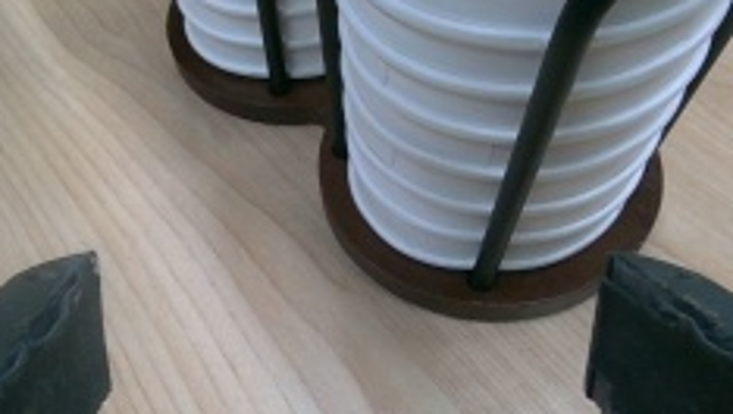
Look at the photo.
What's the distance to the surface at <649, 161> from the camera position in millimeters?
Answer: 221 millimeters
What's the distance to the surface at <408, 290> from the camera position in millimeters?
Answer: 204 millimeters
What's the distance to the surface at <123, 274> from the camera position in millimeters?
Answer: 217 millimeters
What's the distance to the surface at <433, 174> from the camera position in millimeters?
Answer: 171 millimeters
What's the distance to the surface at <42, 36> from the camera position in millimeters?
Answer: 287 millimeters
